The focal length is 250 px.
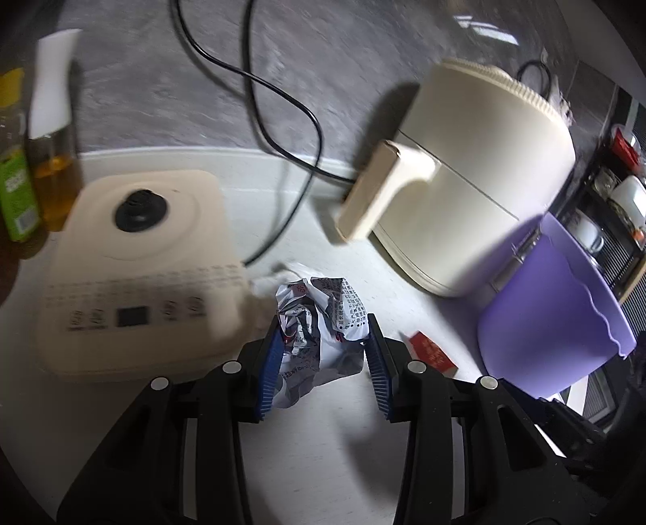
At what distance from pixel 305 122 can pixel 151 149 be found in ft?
0.64

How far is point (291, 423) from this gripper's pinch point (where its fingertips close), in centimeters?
7.3

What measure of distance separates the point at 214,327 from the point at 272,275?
89mm

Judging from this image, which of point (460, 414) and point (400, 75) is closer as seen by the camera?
point (460, 414)

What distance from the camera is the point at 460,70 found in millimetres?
170

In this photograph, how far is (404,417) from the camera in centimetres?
6.4

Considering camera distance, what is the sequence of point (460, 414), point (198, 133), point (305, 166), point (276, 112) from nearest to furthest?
point (460, 414) → point (198, 133) → point (276, 112) → point (305, 166)

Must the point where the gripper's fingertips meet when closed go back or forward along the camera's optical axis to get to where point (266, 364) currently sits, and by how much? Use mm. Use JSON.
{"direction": "back", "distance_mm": 51}

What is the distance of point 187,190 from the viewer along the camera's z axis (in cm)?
22.1

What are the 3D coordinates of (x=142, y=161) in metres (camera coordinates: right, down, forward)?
(-0.208, -0.113, 0.216)

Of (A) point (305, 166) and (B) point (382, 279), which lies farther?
(A) point (305, 166)

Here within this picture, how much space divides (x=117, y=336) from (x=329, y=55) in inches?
13.30

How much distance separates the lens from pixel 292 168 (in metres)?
0.31

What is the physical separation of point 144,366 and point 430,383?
0.462ft

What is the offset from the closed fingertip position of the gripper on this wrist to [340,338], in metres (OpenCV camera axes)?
(0.009, 0.000, -0.025)

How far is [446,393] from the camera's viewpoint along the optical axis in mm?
60

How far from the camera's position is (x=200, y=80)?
192mm

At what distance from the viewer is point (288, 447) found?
4.78 inches

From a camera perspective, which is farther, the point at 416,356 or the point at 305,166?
the point at 305,166

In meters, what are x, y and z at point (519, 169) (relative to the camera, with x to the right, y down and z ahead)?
(0.177, -0.082, 0.161)

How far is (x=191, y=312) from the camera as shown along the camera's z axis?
138 mm

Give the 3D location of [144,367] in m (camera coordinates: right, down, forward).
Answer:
(-0.100, 0.061, 0.104)

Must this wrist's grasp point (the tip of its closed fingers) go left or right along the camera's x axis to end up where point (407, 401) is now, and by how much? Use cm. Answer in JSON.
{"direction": "right", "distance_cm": 2.7}

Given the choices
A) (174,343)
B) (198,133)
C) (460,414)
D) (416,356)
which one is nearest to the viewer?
(460,414)

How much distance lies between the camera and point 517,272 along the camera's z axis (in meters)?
0.22

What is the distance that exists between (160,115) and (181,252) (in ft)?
0.57

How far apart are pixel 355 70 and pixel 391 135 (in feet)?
0.42
